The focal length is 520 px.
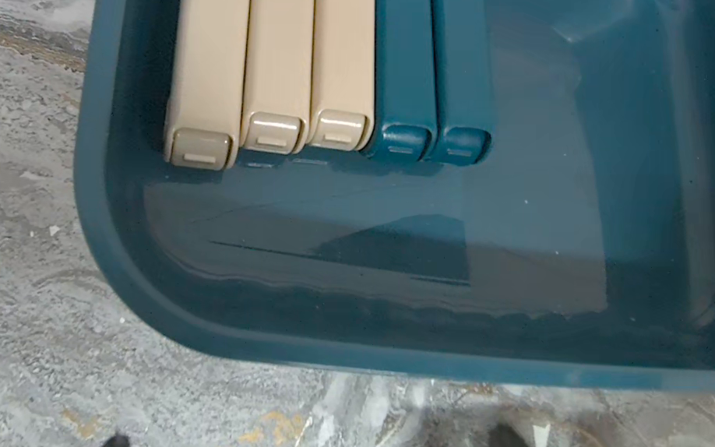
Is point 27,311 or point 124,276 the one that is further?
point 27,311

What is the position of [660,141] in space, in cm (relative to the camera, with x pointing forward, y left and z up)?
(31.6, -17.3, 4.6)

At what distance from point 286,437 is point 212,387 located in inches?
1.40

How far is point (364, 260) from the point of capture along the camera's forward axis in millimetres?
238

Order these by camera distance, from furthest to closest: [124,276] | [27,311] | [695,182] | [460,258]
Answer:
1. [695,182]
2. [460,258]
3. [27,311]
4. [124,276]

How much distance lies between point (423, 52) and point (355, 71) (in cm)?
3.2

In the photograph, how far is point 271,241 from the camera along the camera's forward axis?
8.72 inches

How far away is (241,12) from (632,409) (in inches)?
10.41

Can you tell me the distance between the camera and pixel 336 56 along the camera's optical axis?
0.678ft

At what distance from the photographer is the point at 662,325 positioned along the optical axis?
0.971 feet

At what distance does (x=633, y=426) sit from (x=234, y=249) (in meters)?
0.220

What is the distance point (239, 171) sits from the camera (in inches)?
8.61

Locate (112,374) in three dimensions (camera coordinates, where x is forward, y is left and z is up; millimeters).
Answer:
(195, 91, -51)

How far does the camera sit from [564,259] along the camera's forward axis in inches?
11.02

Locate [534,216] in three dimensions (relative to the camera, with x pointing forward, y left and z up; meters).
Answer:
(0.276, -0.088, 0.004)

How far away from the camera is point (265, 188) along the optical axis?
0.731 feet

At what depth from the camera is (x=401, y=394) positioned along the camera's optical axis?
24.2cm

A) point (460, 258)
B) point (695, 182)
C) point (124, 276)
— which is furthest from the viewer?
point (695, 182)

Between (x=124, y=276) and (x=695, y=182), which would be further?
(x=695, y=182)

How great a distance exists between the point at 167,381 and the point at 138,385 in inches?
0.42

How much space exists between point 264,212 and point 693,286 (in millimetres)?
242

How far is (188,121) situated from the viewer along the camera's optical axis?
0.182 m

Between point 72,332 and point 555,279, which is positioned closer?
point 72,332
